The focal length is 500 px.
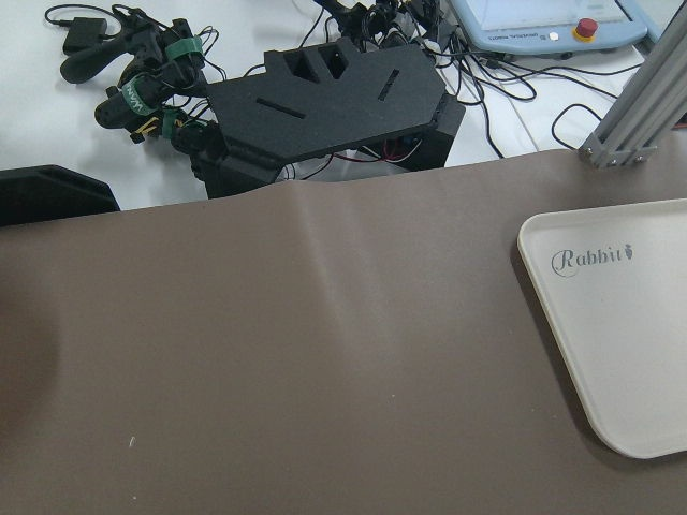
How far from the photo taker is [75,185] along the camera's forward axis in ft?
1.38

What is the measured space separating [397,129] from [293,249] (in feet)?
0.54

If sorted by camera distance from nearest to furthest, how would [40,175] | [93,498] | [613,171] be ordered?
[93,498] → [40,175] → [613,171]

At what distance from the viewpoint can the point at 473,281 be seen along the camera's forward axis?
0.44 meters

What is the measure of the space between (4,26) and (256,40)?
1.153 ft

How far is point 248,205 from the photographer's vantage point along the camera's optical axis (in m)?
0.46

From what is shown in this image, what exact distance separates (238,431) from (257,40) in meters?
0.59

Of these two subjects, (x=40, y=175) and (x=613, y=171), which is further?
(x=613, y=171)

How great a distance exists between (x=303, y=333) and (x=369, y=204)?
0.14 meters

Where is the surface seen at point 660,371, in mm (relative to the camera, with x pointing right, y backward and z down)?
(262, -412, 92)

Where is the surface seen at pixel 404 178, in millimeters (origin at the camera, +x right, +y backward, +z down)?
(59, -492, -81)

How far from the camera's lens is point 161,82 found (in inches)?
20.96

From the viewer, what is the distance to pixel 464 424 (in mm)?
377

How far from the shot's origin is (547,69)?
30.45 inches

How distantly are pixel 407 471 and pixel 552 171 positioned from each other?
33.6 centimetres

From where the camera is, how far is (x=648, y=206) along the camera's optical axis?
1.614ft

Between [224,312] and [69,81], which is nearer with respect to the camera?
[224,312]

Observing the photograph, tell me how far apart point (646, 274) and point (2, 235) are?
0.57 meters

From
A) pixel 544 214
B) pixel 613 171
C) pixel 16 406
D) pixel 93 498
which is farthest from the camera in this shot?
pixel 613 171

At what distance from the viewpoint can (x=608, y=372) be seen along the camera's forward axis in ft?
1.33

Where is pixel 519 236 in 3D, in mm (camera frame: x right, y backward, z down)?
(160, -456, -22)

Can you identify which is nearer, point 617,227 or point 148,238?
point 148,238

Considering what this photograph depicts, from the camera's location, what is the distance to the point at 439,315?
42.0 cm
